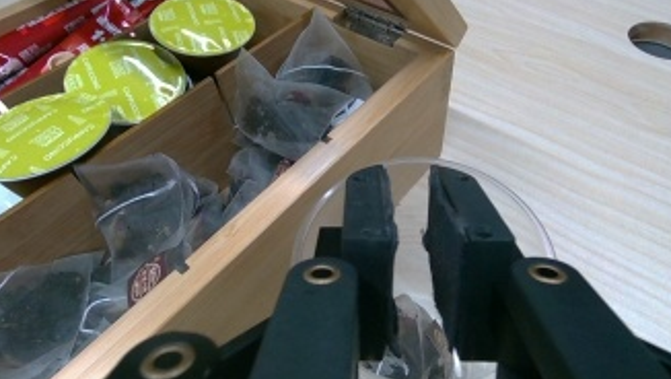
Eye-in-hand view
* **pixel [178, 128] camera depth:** 20.5 centimeters
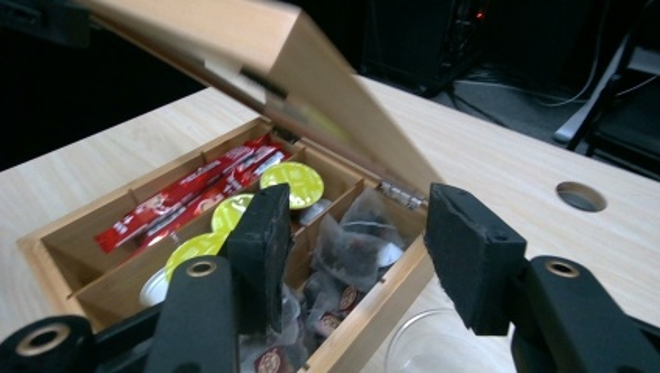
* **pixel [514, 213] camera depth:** 36.1 centimeters
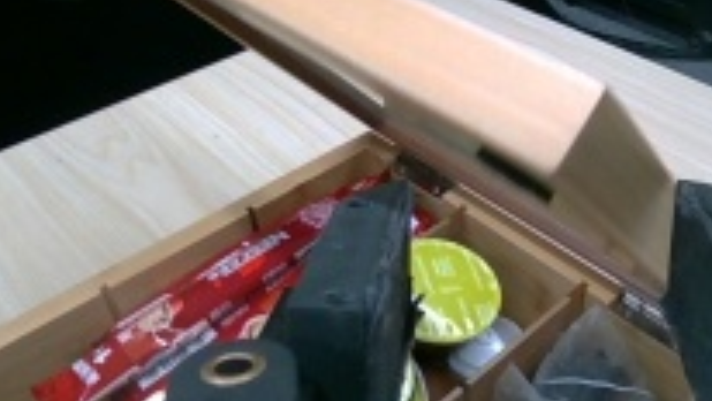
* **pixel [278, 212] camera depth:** 36.2 centimeters
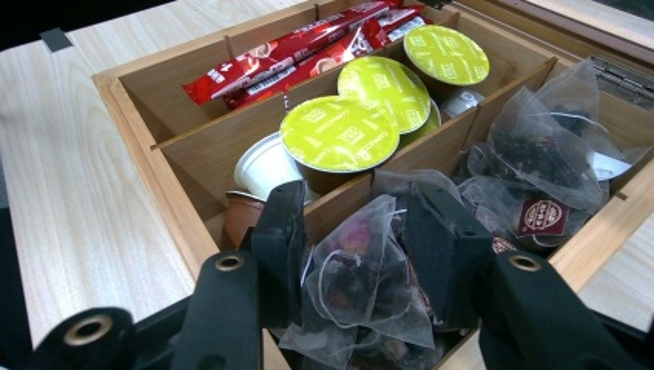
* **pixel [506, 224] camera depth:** 16.0 centimeters
